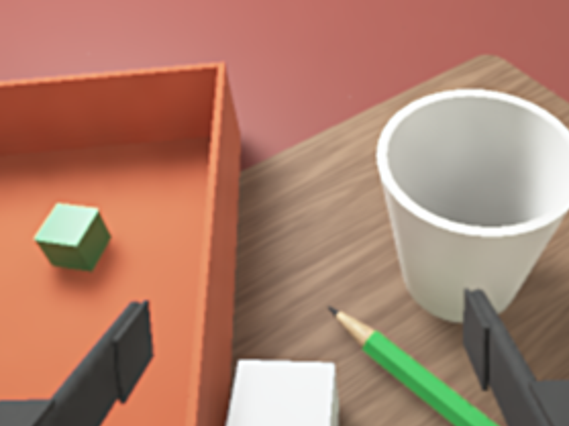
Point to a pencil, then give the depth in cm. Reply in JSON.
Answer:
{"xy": [437, 396], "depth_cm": 23.5}

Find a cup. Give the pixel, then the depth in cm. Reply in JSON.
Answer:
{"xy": [478, 186], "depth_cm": 27.2}

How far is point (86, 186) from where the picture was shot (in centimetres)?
34.0

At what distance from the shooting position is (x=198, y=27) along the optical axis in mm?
435

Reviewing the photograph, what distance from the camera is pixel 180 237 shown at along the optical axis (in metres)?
0.31

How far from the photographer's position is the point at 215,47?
0.42 metres

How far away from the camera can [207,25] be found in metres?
0.44

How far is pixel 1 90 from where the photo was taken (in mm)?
327

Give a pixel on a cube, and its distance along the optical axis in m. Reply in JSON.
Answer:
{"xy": [74, 237], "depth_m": 0.289}

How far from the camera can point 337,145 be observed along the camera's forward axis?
34.2 cm
